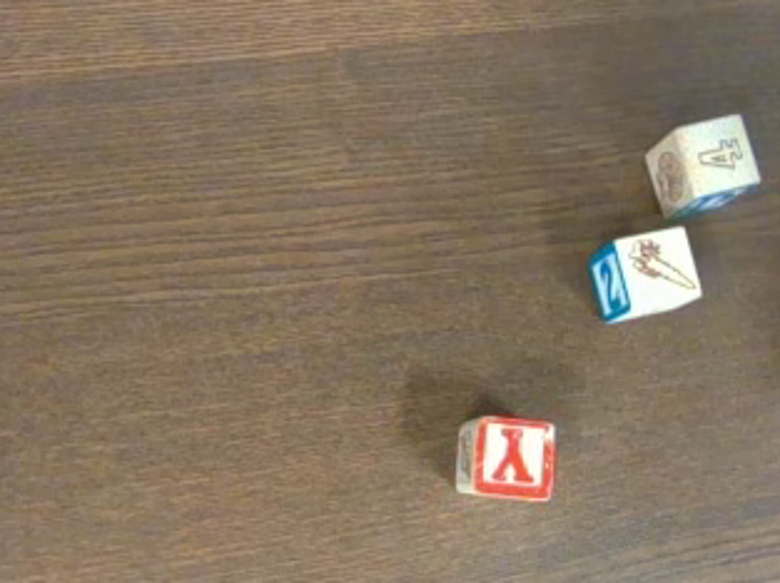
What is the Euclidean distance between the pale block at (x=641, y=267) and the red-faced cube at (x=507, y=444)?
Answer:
About 9 cm.
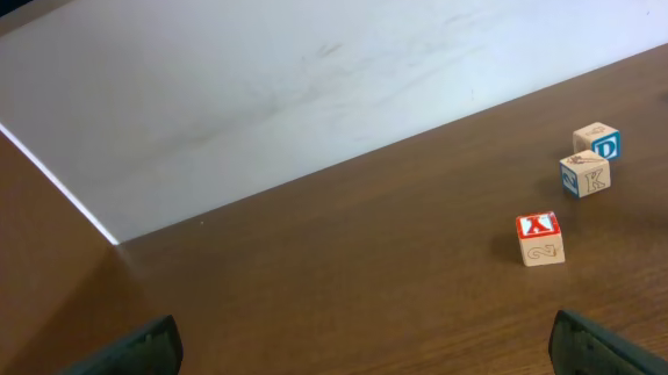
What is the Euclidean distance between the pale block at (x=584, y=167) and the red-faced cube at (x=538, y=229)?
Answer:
About 9 cm.
